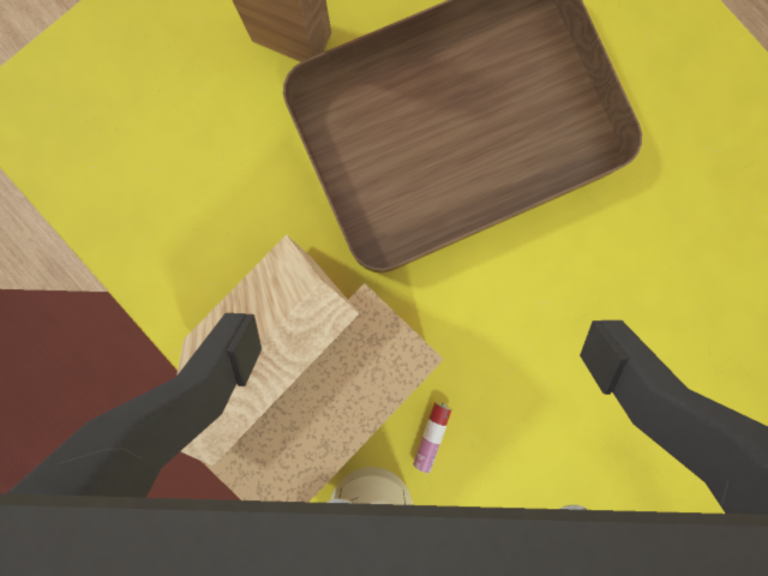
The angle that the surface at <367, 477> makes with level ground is 90 degrees.
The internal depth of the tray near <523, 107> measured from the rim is 23 mm.
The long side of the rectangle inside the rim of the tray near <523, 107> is 231 mm.
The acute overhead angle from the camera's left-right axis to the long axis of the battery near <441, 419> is 70 degrees.
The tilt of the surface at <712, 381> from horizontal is 0 degrees.
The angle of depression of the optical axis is 88 degrees.
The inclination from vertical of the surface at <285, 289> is 30 degrees.
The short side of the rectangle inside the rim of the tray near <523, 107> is 163 mm.
